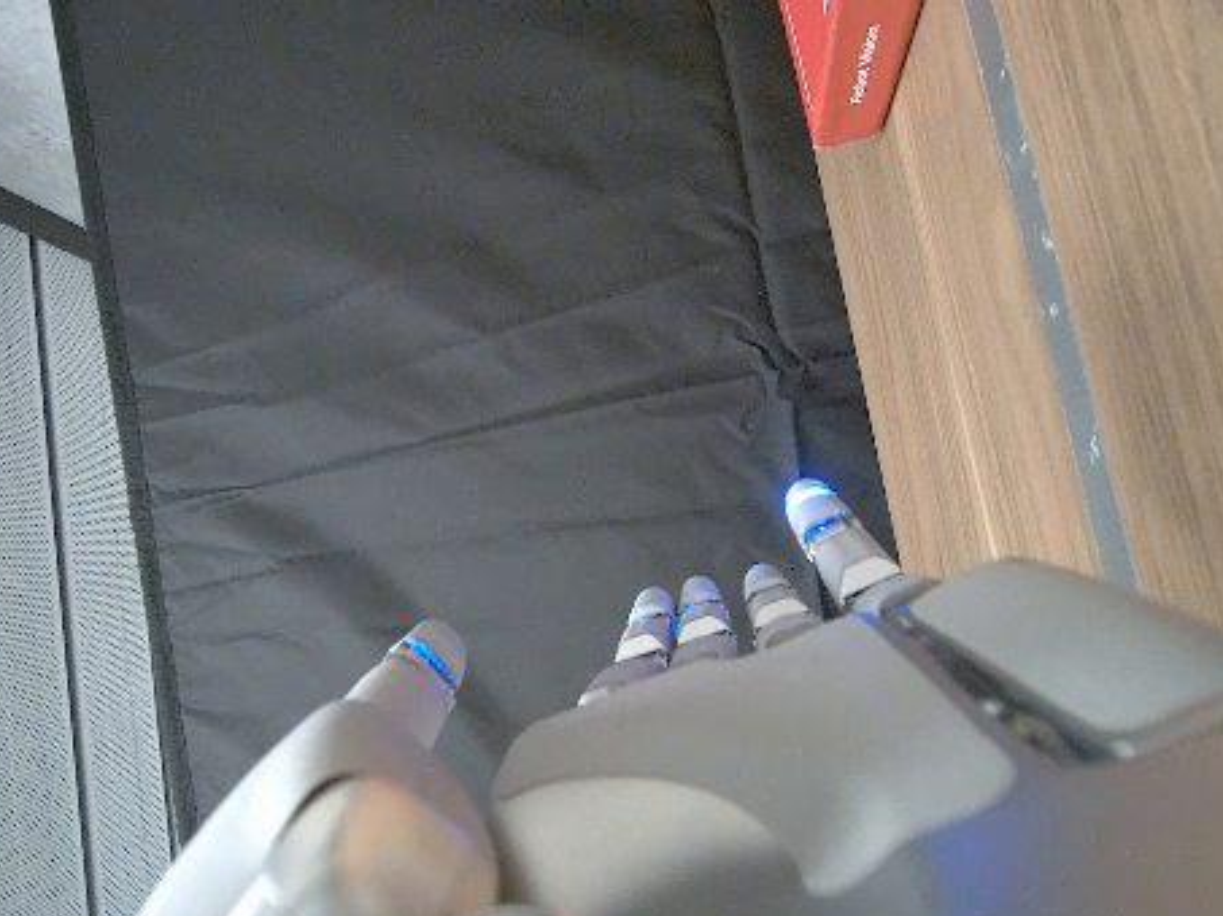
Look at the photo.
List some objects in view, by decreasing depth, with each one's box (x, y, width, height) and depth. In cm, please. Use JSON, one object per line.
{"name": "black fabric sheet", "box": [57, 0, 831, 813], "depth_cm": 62.0}
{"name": "red box", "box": [780, 0, 143, 149], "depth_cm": 30.5}

